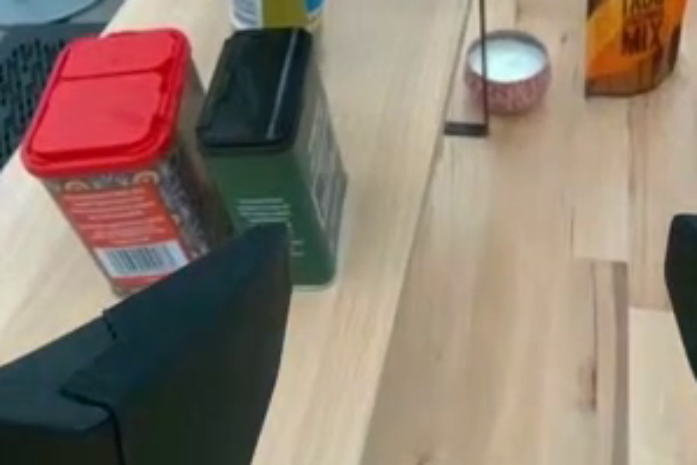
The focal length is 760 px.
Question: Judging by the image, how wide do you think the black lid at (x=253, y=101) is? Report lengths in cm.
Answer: The black lid at (x=253, y=101) is roughly 3.0 cm across.

